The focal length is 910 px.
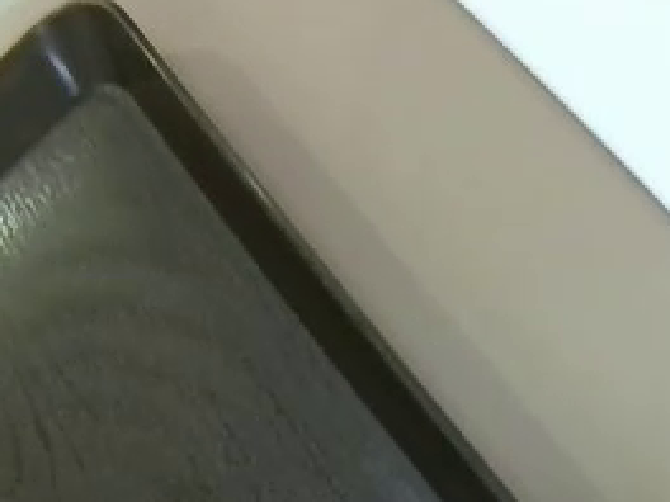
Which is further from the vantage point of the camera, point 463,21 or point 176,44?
point 176,44

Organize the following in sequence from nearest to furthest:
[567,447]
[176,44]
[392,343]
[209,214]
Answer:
[567,447], [392,343], [209,214], [176,44]

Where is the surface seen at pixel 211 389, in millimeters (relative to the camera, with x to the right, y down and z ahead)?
(-39, 42, 282)

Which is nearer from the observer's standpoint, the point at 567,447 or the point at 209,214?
the point at 567,447

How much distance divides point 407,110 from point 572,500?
0.131 m

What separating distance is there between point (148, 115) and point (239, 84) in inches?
1.34

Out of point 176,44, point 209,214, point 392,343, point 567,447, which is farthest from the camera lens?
point 176,44

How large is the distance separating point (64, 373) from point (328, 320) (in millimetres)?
96

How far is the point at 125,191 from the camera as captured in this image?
309mm

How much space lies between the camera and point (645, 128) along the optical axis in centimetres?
26.4

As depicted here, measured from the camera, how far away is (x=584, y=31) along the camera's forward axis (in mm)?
278

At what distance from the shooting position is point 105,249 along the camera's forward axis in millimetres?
306

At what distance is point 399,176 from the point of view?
0.931 feet

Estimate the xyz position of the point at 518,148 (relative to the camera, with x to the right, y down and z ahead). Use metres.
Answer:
(0.056, -0.032, 0.275)

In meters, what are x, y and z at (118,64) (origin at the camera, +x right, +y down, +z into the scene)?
(-0.079, -0.068, 0.322)

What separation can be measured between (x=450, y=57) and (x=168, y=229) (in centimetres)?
10.7

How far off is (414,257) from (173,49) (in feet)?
0.393

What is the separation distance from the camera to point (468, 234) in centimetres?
27.3

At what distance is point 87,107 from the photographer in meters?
0.323

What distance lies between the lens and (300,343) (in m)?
0.277

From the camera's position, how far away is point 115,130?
317 mm
